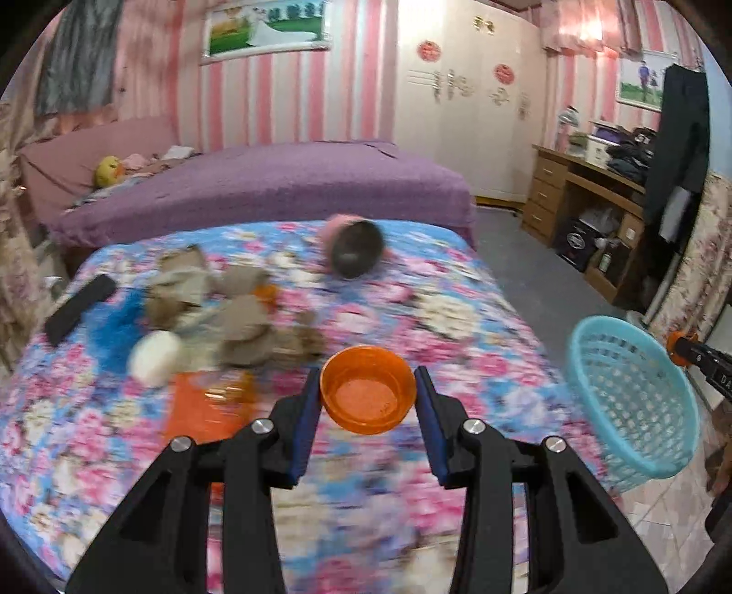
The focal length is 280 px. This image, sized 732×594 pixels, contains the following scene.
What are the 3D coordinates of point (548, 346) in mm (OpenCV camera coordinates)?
(743, 188, 971)

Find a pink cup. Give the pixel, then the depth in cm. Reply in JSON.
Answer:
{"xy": [354, 246], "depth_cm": 36.2}

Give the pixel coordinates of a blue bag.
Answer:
(114, 329)

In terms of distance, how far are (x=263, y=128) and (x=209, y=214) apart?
2.066 meters

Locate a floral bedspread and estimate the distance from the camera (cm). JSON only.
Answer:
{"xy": [458, 320], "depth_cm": 28.3}

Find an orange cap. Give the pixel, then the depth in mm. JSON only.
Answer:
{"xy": [367, 389], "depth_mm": 117}

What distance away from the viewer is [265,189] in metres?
0.900

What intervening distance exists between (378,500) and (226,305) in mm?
192

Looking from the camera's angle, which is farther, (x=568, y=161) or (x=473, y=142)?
(x=473, y=142)

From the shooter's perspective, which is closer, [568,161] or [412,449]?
[412,449]

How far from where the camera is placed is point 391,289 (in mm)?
325

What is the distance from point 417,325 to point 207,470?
0.794 feet

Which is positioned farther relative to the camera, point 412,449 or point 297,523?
point 412,449

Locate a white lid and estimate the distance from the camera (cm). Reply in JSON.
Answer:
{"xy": [156, 356], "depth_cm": 20.0}

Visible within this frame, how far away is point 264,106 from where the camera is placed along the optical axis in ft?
7.157

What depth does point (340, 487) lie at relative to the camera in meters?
0.153

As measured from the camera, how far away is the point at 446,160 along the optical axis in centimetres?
220.9

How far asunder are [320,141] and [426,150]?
1011mm

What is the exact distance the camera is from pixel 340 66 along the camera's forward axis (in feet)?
6.724

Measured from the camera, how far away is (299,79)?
6.811 feet

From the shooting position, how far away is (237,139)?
91.51 inches

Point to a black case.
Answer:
(77, 311)

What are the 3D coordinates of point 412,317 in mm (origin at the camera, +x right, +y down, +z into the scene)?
(48, 18, 290)
